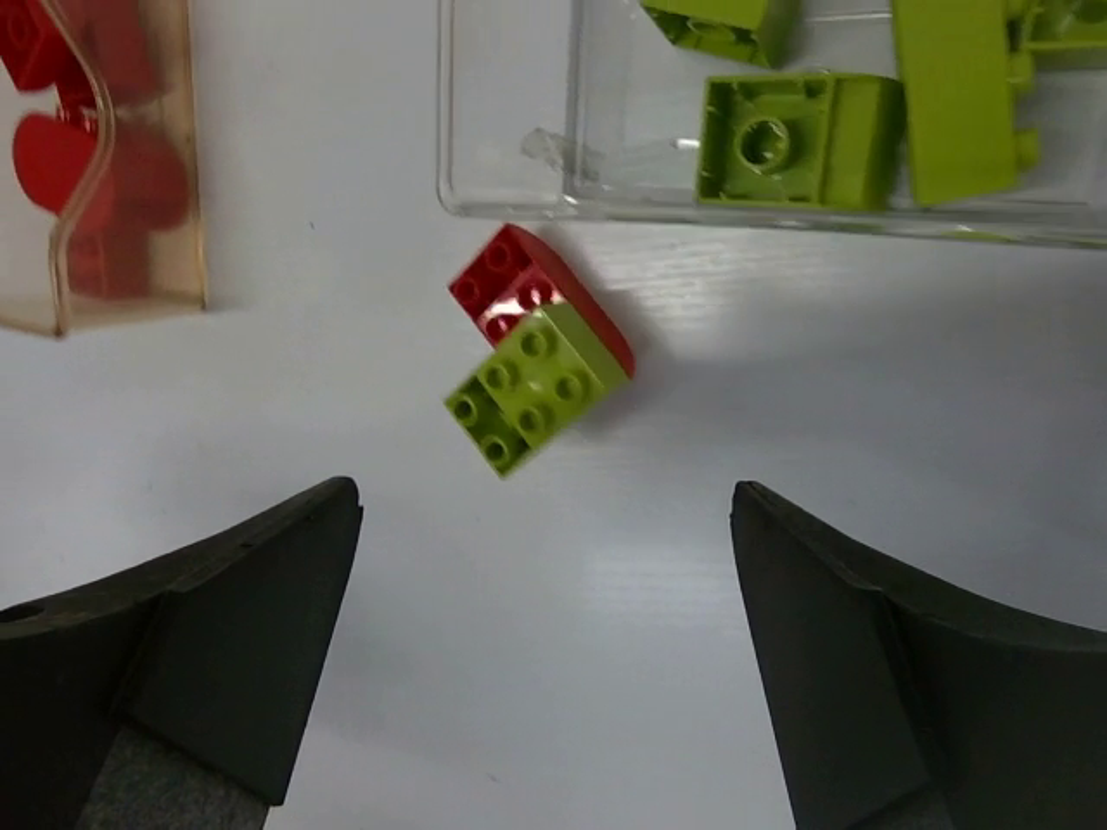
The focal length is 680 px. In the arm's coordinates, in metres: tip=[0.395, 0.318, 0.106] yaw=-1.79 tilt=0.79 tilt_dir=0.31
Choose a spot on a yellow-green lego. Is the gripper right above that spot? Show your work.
Yellow-green lego: at (550, 370)
Going straight down, the gripper lands at: (669, 419)
Gap right in the image ≈ -0.022 m
Gap up in the image ≈ 0.021 m
Image right, in the arm's axes = (cos(yaw), sin(yaw)) = (cos(-1.79), sin(-1.79)) = (-0.217, -0.976)
Image up, in the arm's axes = (-sin(yaw), cos(yaw)) = (0.976, -0.217)
Move = gap right × image right + gap up × image up = -0.022 × (-0.217, -0.976) + 0.021 × (0.976, -0.217) = (0.025, 0.017) m
Target = tip + move = (0.395, 0.318) + (0.025, 0.017) = (0.420, 0.335) m
Distance to move = √(0.025² + 0.017²) = 0.030 m
Lined up (within 0.02 m)? 0.030 ≥ 0.02, so no
